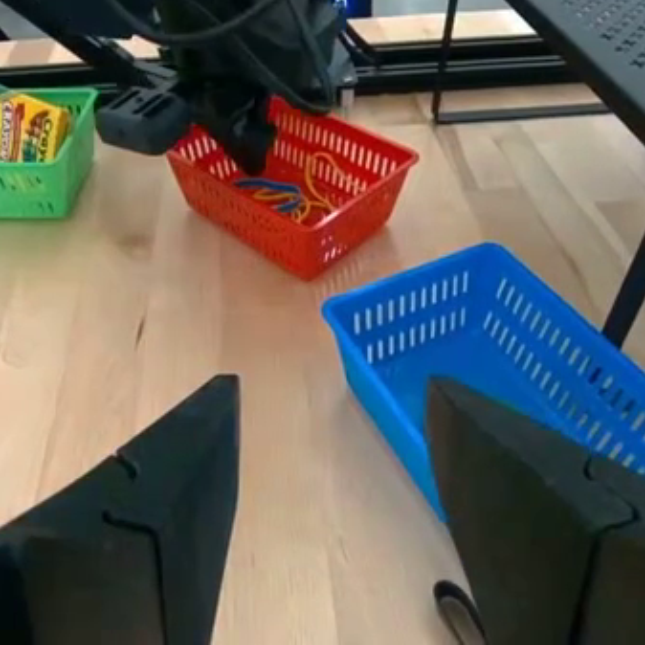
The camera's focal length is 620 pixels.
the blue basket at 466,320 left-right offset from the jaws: Right by 10 cm.
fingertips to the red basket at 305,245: 28 cm.
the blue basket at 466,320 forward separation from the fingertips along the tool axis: 24 cm.
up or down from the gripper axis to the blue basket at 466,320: Down.
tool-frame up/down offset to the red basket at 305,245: Down by 5 cm.
